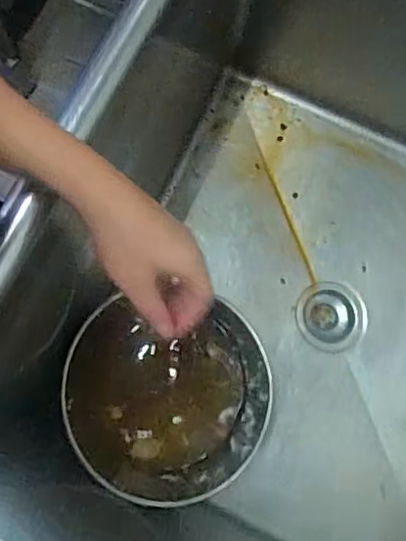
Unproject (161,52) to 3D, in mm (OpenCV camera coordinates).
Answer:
(-78, -420, 1057)

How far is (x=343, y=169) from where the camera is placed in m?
1.10

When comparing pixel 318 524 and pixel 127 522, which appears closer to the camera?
pixel 127 522

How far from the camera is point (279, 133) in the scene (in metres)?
1.11

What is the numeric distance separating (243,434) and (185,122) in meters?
0.55

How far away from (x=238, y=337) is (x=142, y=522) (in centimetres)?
30.2

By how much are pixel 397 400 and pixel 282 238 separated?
0.33 m

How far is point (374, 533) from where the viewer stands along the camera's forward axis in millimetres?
1023

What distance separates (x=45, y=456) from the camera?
0.76m

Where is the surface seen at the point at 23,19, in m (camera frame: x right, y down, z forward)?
(-0.389, -0.545, 1.166)

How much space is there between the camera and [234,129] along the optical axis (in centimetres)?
109.1

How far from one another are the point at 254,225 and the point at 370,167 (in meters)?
0.25

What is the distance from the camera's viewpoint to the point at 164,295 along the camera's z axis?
0.43 meters

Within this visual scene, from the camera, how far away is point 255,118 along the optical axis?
109.5 centimetres

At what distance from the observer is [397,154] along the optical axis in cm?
109.9

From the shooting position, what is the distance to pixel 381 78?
1072 millimetres

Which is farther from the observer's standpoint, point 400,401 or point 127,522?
point 400,401

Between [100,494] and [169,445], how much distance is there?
223 millimetres

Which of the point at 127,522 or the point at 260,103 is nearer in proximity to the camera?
the point at 127,522

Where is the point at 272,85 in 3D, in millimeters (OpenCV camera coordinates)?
(137, -366, 1103)

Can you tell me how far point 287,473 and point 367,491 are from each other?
12.9cm
